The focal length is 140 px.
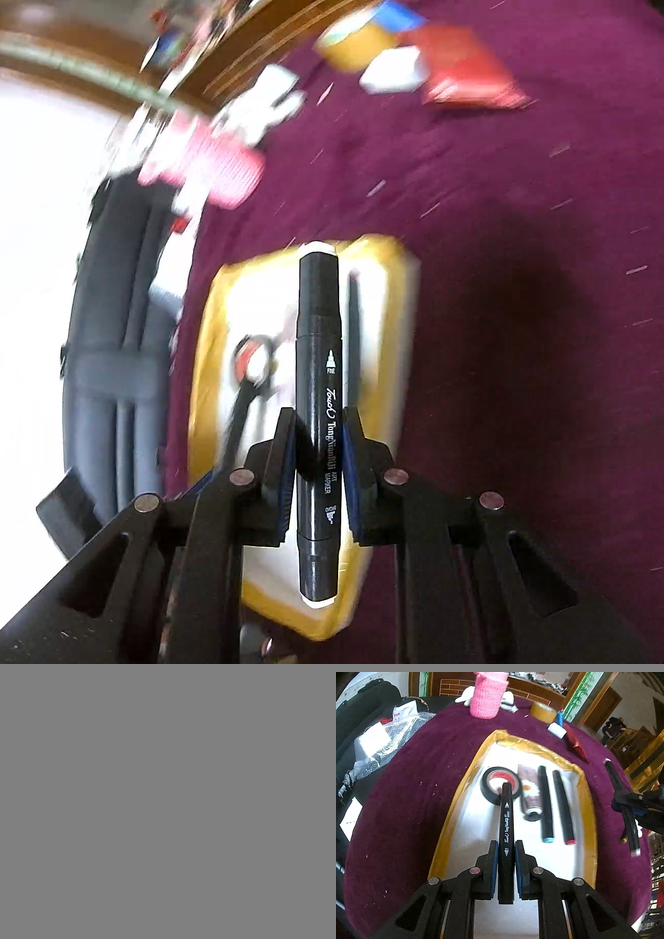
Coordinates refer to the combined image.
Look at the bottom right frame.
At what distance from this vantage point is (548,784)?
0.709 feet

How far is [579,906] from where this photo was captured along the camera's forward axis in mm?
42

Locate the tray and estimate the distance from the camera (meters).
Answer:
[452,820], 0.127 meters

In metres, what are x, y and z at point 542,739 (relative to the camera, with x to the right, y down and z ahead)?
(0.117, -0.183, 0.327)

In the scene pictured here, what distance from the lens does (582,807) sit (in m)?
0.202

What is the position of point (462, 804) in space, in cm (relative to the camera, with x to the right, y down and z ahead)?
(-4.4, -0.1, 15.2)

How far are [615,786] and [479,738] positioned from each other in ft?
0.856

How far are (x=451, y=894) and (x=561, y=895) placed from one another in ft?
0.212

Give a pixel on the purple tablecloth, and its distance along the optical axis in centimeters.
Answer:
(416, 784), 17.0 centimeters

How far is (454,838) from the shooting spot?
140mm

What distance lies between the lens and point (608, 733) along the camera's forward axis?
186.3 centimetres

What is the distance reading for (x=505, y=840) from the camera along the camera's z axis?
4.54 inches

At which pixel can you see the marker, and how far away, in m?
(506, 837), 0.117 m

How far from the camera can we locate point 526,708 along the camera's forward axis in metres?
0.423

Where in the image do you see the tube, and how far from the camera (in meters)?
[529, 791], 0.192 meters

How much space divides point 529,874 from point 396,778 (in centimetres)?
22.2

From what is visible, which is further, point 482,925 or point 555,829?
point 555,829

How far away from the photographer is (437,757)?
20.3 cm

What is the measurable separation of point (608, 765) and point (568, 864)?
170 millimetres

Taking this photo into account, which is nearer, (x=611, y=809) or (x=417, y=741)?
(x=417, y=741)

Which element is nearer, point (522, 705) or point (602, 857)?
point (602, 857)
